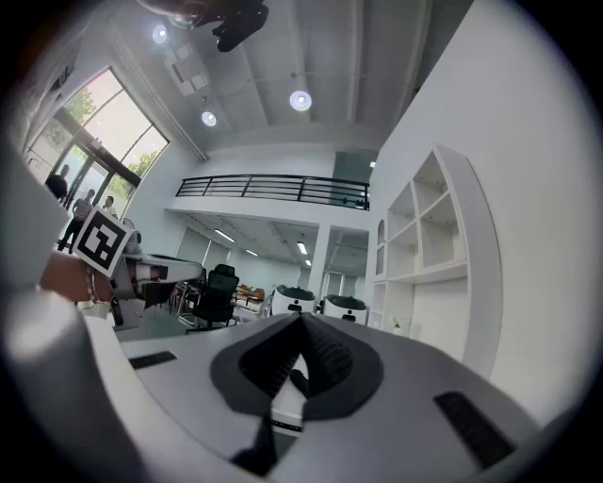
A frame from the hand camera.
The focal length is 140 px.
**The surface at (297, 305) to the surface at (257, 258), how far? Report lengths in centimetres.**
552 cm

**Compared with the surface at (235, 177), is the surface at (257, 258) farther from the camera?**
Yes

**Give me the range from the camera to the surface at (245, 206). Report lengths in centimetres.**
312 cm

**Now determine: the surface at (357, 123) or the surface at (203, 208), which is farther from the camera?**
The surface at (357, 123)

